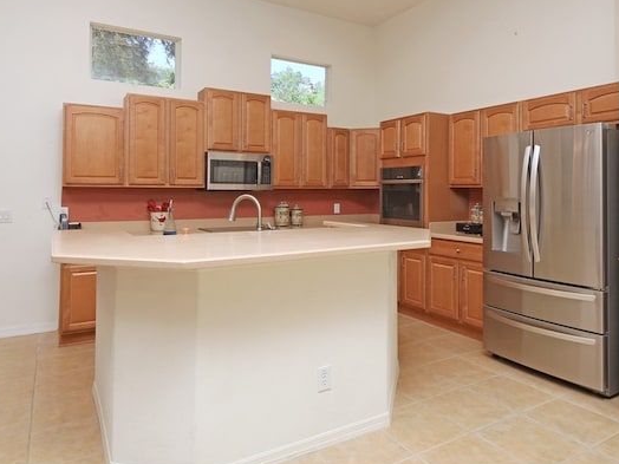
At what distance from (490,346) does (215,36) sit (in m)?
4.01

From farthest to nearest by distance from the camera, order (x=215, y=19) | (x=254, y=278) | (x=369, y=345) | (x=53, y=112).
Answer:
(x=215, y=19) → (x=53, y=112) → (x=369, y=345) → (x=254, y=278)

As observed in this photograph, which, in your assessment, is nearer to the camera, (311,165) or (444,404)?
(444,404)

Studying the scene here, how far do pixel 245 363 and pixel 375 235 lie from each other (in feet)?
3.36

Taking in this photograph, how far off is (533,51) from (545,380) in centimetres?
287

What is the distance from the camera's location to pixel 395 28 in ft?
18.4

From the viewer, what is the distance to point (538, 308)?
3.15 meters

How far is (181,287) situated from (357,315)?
0.93 meters

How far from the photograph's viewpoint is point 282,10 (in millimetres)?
5184

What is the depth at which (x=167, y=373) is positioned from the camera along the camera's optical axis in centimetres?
185

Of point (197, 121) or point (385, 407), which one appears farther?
point (197, 121)

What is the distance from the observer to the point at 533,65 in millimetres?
4155

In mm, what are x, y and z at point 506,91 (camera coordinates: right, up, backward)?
(1874, 1343, -4386)

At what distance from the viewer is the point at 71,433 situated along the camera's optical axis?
2256mm

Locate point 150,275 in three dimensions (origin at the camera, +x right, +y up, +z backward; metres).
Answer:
(-0.66, -0.18, -1.84)

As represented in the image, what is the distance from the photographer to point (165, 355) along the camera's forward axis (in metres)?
1.84

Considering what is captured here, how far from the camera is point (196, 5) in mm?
4630

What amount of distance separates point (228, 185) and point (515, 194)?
256cm

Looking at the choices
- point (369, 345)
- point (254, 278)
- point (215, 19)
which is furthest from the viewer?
point (215, 19)

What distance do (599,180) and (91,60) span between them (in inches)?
168

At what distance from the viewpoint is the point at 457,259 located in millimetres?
4126

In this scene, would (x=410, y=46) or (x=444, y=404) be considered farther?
(x=410, y=46)

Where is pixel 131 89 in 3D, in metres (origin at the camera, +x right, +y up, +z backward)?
(-1.75, 1.40, -4.33)
